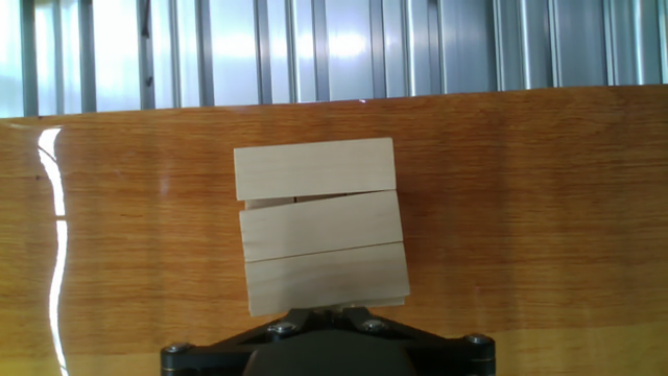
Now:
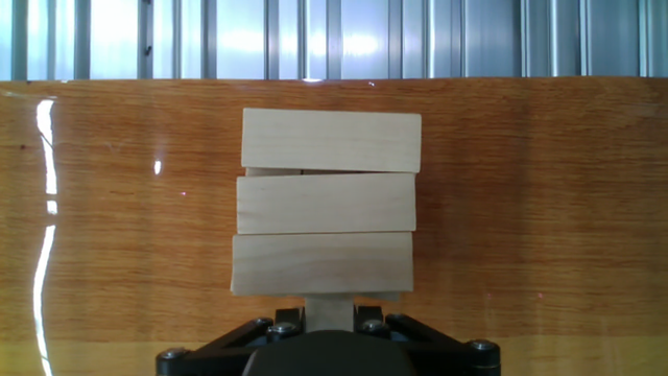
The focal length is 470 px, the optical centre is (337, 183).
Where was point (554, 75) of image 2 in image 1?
[527, 83]
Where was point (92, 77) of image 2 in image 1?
[98, 105]
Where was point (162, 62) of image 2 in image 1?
[163, 92]
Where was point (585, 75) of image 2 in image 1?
[555, 82]
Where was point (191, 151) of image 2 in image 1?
[194, 174]
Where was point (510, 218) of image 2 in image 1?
[492, 222]
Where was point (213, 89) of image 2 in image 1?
[212, 115]
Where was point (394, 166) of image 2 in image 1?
[375, 186]
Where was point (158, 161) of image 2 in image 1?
[163, 184]
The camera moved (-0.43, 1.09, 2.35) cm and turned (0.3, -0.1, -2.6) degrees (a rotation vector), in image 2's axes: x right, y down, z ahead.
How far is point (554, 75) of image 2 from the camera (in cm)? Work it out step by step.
Same point in image 1: (527, 83)
Lens distortion: small
With the camera's turn undone = (527, 83) rotated by (-0.3, 0.1, 2.6) degrees = (532, 94)
Disparity in x = 532 - 554 = -22 px
Pixels from centre = 532 - 337 = 195 px
Depth = (focal length * move right - pixels from centre * move ahead) / disparity = (470 * (-0.43) - 195 * 2.35) / (-22) = (-202.1 - 458.25) / (-22) = -660.35 / (-22) = 30.0 cm
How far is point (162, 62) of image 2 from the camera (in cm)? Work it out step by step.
Same point in image 1: (163, 92)
Lens distortion: small
With the camera's turn undone = (163, 92) rotated by (-0.3, 0.1, 2.6) degrees = (168, 87)
Disparity in y = 87 - 62 = 25 px
Pixels from centre = 87 - 183 = -96 px
Depth = (focal length * move down - pixels from centre * move ahead) / disparity = (470 * 1.09 - (-96) * 2.35) / 25 = (512.3 - (-225.6)) / 25 = 737.9 / 25 = 29.5 cm
